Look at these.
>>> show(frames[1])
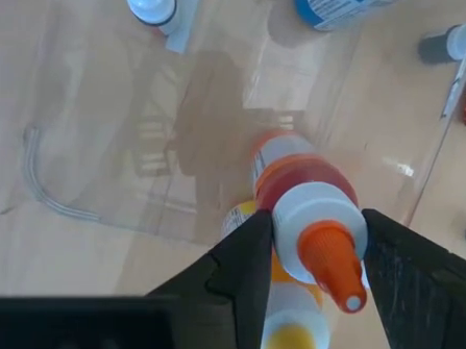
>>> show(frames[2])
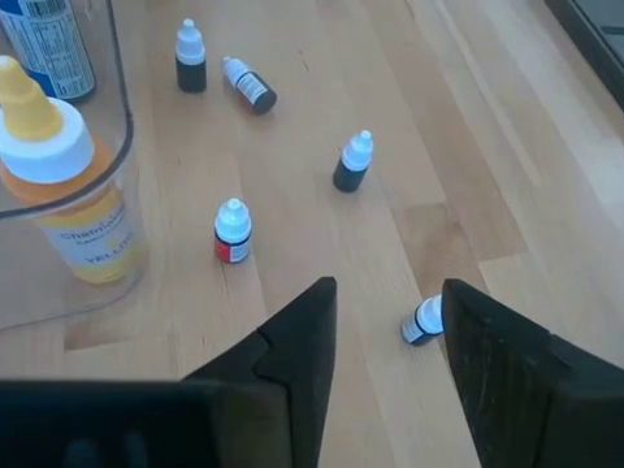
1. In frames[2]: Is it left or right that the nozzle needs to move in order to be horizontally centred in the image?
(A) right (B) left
(A)
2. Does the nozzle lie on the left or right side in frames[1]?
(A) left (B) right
(B)
